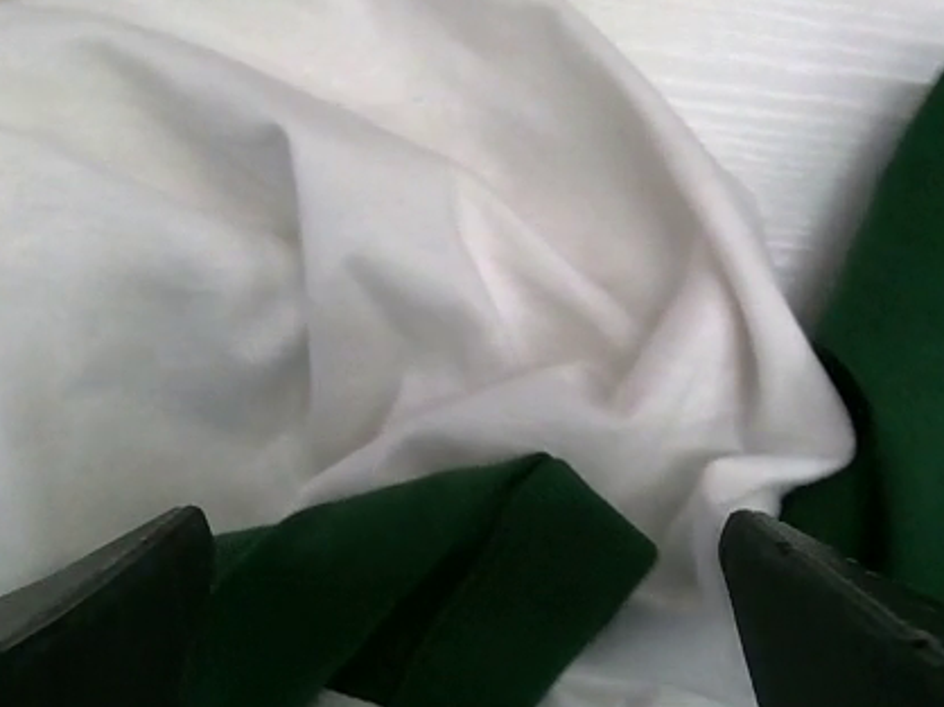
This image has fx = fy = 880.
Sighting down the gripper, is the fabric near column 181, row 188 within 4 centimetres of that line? no
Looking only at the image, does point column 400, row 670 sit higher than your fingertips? no
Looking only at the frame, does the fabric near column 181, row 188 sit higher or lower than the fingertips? higher
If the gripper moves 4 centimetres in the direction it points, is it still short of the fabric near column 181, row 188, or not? yes
